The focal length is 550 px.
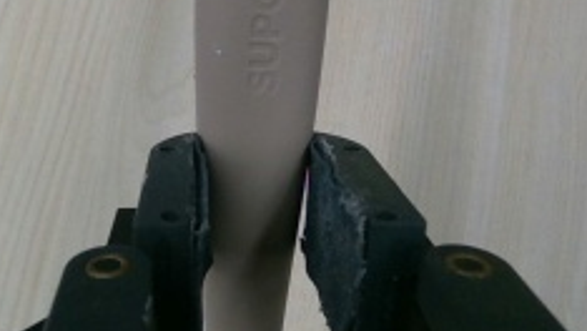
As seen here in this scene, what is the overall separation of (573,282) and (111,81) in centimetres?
21.2

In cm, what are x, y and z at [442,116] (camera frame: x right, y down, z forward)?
(6.1, -2.1, 23.9)

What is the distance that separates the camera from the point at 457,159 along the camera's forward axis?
0.234 metres

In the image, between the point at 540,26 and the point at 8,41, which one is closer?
the point at 540,26

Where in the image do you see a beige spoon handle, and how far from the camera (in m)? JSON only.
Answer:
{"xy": [262, 28], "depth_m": 0.087}

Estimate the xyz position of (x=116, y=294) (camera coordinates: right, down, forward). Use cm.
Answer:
(-2.1, 1.5, 6.3)

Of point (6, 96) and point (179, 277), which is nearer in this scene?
point (179, 277)

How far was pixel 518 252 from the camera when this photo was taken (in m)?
0.224

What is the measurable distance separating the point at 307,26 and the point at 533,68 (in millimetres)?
182

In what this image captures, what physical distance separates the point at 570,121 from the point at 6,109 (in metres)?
0.257

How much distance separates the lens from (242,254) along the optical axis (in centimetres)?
10.0

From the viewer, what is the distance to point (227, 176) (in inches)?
3.75

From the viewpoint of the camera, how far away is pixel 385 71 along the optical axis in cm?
24.6

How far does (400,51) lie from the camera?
0.813 ft

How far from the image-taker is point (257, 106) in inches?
3.58

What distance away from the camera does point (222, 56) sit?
3.50 inches

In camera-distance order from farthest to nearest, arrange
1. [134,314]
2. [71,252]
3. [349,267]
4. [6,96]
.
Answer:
[6,96] → [71,252] → [349,267] → [134,314]
